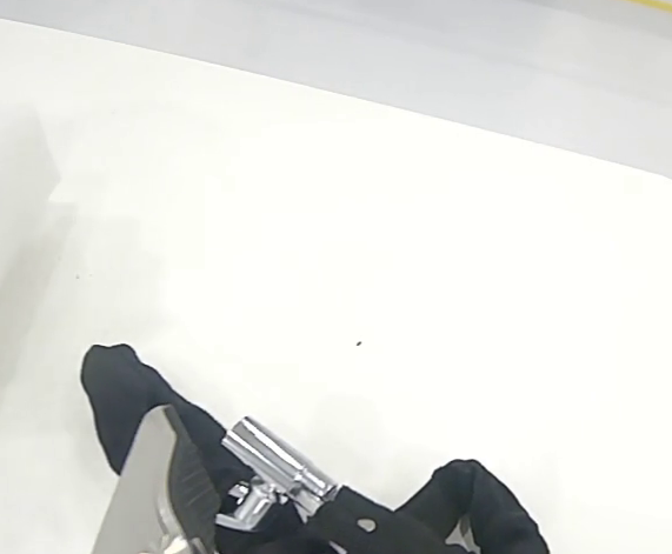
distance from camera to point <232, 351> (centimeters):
32.8
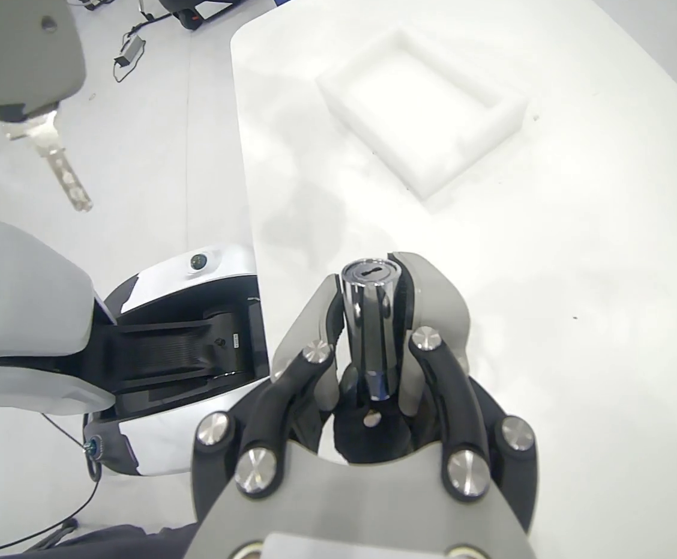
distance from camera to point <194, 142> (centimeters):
158.6
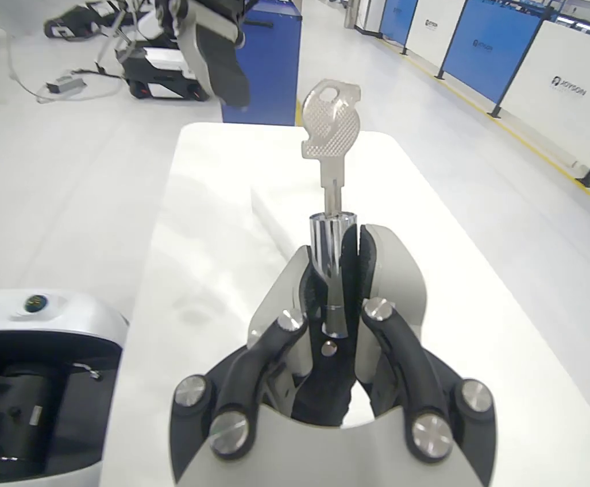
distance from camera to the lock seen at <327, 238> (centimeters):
10.3
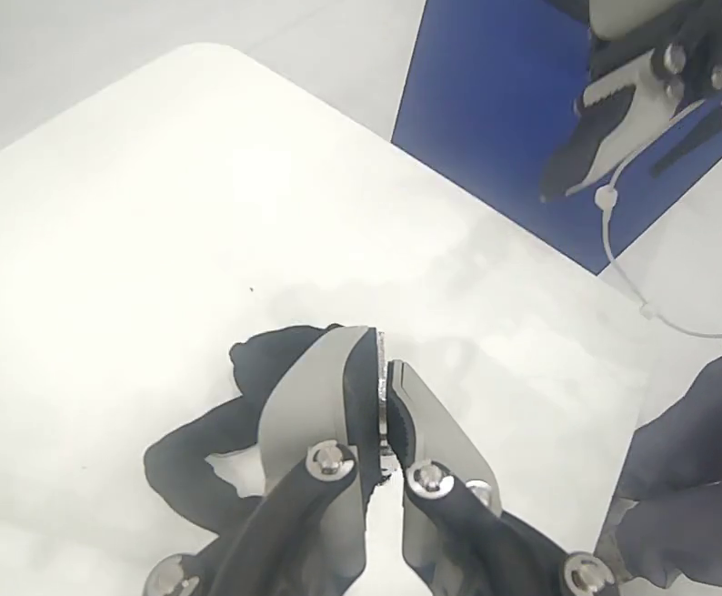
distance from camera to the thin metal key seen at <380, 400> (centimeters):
11.1
